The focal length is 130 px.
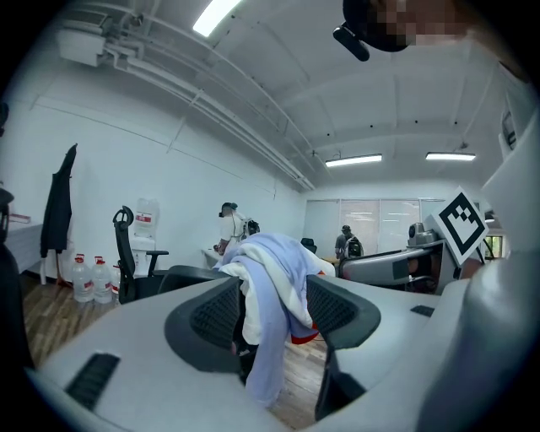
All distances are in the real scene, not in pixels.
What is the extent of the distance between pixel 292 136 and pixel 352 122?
56.41 inches

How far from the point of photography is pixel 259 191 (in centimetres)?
276.9

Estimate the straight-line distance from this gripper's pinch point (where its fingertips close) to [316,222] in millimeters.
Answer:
3793

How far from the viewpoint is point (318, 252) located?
11.324 ft

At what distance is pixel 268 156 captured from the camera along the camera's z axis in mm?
2443

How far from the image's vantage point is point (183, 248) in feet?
5.234

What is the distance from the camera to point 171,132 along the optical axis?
1357 mm

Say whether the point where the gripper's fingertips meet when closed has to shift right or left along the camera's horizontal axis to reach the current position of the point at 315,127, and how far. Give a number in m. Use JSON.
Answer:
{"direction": "right", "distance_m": 1.043}

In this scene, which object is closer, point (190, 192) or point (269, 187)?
point (190, 192)

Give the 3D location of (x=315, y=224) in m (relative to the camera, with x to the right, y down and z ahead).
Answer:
(1.345, 0.286, 3.658)

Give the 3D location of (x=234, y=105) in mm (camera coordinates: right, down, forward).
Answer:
(-690, -2057, 1931)

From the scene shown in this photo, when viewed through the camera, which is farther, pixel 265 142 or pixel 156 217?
pixel 265 142

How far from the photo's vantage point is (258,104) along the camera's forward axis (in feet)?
6.795

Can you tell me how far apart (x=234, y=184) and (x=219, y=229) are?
33.68 inches

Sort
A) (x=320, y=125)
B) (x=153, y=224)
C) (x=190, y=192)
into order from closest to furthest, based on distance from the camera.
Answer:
(x=153, y=224) < (x=190, y=192) < (x=320, y=125)

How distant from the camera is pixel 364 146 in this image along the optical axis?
8.269 ft

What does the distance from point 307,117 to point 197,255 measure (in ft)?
11.118

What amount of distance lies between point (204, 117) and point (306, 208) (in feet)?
11.426

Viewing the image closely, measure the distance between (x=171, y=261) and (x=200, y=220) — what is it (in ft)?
2.368

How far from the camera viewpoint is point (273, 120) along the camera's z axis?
244.6cm

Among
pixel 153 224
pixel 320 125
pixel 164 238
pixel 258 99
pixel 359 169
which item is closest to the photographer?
pixel 153 224

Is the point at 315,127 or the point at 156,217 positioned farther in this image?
the point at 315,127

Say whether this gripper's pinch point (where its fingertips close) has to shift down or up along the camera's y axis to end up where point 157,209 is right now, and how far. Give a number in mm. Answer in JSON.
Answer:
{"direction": "up", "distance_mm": 111}

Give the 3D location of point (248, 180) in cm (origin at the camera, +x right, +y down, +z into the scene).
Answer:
(-45.0, -69.7, 251.3)

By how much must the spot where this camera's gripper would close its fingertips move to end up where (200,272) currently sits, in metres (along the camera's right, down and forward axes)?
(-0.101, 0.023, 0.039)

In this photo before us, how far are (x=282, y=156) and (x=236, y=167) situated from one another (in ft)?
3.019

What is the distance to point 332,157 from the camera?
325.1 cm
